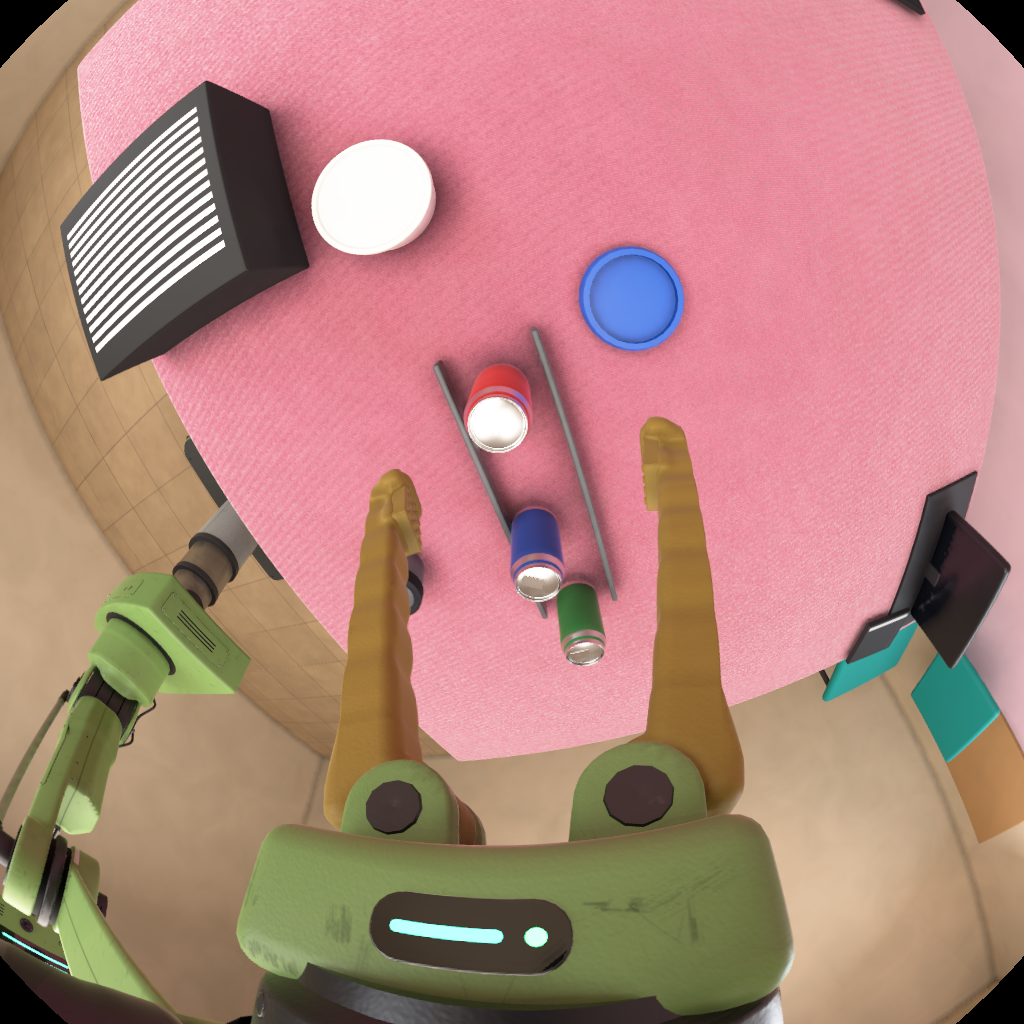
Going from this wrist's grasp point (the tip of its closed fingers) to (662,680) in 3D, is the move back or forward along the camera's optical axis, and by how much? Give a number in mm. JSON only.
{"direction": "back", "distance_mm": 111}

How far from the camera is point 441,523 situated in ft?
1.704

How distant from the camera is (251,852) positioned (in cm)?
160.0

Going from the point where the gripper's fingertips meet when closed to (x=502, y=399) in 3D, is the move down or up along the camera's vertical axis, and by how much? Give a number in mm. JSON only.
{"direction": "up", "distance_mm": 70}

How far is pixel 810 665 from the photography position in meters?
0.731

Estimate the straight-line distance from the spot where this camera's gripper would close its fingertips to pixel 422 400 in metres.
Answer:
0.298

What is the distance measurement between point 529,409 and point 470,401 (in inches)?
1.93

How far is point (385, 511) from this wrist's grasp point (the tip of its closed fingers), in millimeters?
62

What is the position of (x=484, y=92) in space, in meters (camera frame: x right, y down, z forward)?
(-0.027, -0.411, 0.248)

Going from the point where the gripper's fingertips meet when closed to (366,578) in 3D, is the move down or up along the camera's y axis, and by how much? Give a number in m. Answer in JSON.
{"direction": "down", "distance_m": 0.038}

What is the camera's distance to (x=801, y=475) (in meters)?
0.473

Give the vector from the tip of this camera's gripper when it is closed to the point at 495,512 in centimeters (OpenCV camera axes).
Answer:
(-2.5, 2.0, 30.8)

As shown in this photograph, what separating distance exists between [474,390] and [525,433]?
0.202 ft

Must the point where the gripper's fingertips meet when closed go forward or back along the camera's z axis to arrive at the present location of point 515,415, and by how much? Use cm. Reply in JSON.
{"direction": "forward", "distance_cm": 14.9}

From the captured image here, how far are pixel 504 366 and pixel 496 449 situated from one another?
0.103 metres

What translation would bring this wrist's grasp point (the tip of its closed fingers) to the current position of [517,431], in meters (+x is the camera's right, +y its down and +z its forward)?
(-0.002, -0.047, 0.156)

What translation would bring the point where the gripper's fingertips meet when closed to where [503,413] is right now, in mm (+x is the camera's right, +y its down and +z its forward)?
(-13, -60, 148)

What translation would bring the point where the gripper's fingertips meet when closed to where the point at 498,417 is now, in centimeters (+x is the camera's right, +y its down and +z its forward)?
(-1.7, -5.7, 14.9)

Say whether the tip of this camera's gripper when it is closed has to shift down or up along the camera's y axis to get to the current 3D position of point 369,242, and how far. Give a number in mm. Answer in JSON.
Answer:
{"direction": "up", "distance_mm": 221}

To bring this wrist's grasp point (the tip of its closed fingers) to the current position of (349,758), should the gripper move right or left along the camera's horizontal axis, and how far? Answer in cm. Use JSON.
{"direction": "left", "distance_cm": 3.4}
